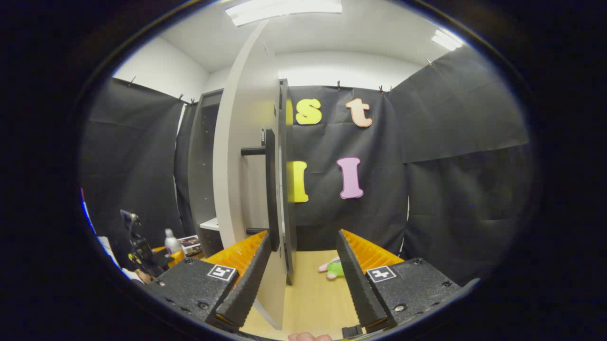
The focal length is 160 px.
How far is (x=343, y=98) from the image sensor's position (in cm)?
101.6

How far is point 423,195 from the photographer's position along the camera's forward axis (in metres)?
0.72

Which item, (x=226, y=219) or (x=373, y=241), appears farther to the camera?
(x=373, y=241)

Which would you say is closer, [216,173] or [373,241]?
[216,173]

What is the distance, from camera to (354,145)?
97.1cm

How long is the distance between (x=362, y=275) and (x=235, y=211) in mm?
111

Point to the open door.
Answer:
(246, 156)

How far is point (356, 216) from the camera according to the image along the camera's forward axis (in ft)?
3.05

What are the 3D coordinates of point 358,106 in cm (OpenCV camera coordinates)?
(40.8, -57.3, 98.5)

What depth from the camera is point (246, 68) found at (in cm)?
11.8

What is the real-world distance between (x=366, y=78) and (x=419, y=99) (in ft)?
1.94

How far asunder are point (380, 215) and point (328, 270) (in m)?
0.55

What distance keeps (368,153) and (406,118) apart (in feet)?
1.34

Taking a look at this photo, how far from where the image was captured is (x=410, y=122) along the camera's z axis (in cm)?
76.5

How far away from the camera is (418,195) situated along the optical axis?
0.77m

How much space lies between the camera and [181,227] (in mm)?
629

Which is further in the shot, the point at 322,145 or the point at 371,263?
the point at 322,145

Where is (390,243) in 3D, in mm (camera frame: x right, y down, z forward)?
(630, 577, 874)
